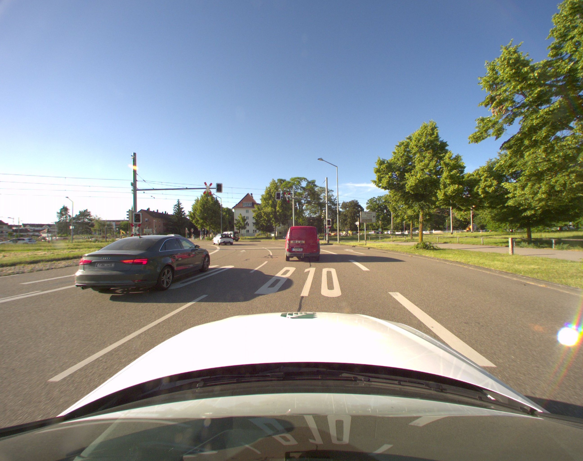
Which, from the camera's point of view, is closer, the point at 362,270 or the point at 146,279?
the point at 146,279

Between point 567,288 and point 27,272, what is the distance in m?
17.0

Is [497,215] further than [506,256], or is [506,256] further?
[497,215]

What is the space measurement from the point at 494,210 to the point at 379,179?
10.8 metres

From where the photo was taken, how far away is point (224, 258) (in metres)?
12.1

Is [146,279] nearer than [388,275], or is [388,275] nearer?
[146,279]

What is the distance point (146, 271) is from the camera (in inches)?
195

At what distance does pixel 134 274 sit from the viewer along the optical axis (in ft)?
15.0

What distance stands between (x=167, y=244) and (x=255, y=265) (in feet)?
13.7

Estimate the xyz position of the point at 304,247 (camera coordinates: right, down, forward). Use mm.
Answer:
(410, 859, 10370)

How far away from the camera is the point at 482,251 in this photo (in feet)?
44.0

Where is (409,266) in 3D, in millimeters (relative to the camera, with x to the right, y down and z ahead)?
(4772, 1534, 9134)

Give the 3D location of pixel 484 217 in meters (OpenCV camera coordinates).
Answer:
(16.03, -0.98, 18.49)

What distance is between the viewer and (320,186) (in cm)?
5860

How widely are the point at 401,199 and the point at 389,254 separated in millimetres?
6440

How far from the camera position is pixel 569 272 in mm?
6799

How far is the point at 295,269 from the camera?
28.2 ft

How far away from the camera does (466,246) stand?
57.5ft

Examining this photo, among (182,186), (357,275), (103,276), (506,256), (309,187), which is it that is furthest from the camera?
(309,187)

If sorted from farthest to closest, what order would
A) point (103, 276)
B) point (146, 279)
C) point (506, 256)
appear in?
1. point (506, 256)
2. point (146, 279)
3. point (103, 276)

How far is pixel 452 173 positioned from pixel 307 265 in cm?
1126

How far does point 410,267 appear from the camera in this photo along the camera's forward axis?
342 inches

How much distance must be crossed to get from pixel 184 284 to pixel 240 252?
942 centimetres
